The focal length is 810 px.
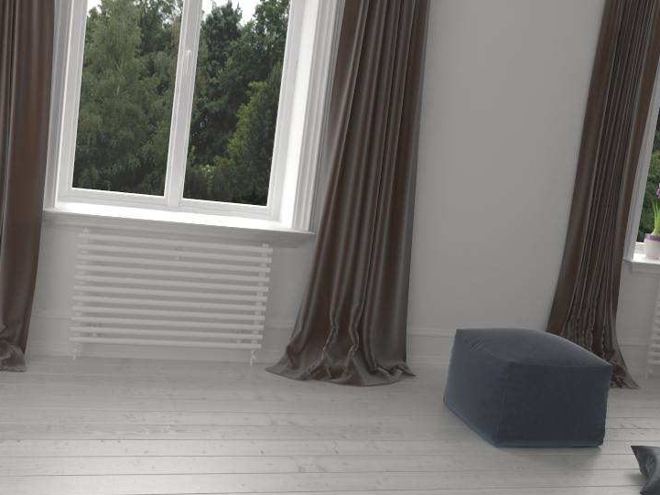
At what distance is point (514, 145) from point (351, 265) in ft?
3.65

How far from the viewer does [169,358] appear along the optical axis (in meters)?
3.95

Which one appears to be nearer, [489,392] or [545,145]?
[489,392]

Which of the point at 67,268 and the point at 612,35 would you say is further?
the point at 612,35

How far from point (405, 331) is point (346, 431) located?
102 centimetres

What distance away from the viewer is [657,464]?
3015mm

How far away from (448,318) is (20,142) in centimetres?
229

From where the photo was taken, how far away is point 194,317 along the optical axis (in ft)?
13.0

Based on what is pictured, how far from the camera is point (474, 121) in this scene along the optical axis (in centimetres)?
419

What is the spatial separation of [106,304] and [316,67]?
151 centimetres

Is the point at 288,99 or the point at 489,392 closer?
the point at 489,392

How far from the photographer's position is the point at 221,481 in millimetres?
2695

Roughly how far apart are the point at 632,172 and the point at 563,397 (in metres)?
1.68

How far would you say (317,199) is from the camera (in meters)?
4.03

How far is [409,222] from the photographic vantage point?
13.5ft

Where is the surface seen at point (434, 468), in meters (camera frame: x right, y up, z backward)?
(0.39, -0.82, -3.02)

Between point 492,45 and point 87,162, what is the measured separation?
84.1 inches

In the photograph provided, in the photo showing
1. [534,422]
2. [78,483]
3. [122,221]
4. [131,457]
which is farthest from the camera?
[122,221]

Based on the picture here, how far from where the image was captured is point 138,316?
388cm

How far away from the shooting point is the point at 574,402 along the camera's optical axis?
329 cm

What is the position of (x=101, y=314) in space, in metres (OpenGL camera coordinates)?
(-1.07, -0.31, -3.83)

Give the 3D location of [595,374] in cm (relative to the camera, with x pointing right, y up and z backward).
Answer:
(110, -53, -335)

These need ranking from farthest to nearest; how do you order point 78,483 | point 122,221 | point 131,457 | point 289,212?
point 289,212 → point 122,221 → point 131,457 → point 78,483
